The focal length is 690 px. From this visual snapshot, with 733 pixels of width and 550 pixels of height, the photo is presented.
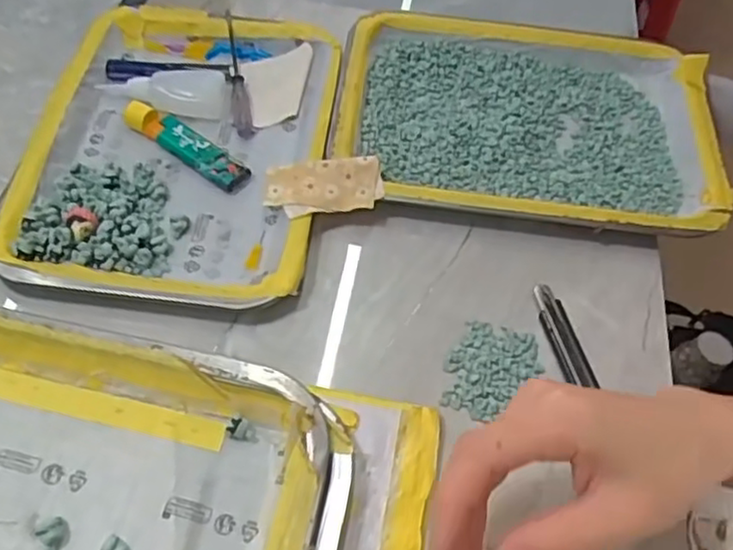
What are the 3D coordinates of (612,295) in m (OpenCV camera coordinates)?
(0.153, 0.013, 0.436)

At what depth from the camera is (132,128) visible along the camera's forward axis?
1.602 ft

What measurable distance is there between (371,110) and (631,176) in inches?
7.50

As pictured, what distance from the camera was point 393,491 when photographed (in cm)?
34.8

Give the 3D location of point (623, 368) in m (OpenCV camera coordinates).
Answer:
(0.148, 0.054, 0.407)

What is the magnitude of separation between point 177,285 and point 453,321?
0.537 ft

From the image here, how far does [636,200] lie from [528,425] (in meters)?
0.276

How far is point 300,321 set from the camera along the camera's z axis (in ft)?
1.350

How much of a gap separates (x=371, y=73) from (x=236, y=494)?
33.2 cm

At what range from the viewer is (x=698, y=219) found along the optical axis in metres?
0.452

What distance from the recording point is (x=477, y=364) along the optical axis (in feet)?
1.301

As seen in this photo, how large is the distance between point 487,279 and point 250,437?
0.583ft

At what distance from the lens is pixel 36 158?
45.8 cm

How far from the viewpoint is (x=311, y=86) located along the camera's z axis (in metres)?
0.516

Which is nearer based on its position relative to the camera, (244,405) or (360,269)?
(244,405)

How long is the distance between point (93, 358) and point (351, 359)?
0.140 m

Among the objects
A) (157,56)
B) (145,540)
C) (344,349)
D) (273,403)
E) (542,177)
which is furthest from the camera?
(157,56)

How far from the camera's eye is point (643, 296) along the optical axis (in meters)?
0.435

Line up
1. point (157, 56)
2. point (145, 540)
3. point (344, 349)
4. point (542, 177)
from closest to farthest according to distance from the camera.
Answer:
point (145, 540) < point (344, 349) < point (542, 177) < point (157, 56)

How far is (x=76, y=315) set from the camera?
0.410m

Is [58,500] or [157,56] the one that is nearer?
[58,500]

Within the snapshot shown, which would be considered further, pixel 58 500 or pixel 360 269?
pixel 360 269

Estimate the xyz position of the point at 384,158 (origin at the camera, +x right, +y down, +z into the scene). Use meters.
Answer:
(0.013, -0.080, 0.480)
